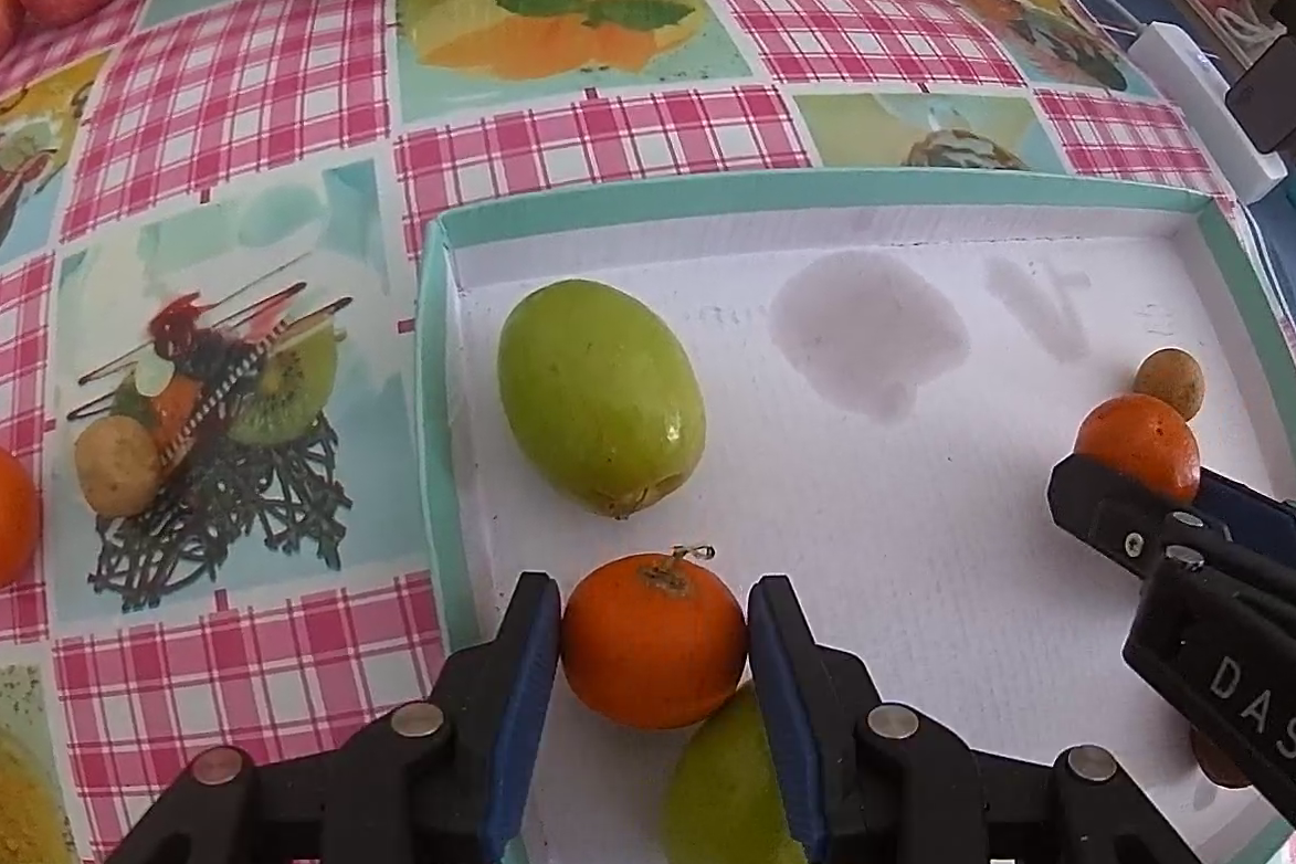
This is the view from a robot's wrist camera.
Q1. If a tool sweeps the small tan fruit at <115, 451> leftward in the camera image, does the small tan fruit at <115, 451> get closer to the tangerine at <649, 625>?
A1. no

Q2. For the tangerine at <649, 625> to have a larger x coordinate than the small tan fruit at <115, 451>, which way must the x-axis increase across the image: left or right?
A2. right

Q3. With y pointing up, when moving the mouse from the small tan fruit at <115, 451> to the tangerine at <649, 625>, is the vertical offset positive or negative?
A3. negative

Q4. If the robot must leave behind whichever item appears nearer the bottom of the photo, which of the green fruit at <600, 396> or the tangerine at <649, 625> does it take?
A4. the green fruit

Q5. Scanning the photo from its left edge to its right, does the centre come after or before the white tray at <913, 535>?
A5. before

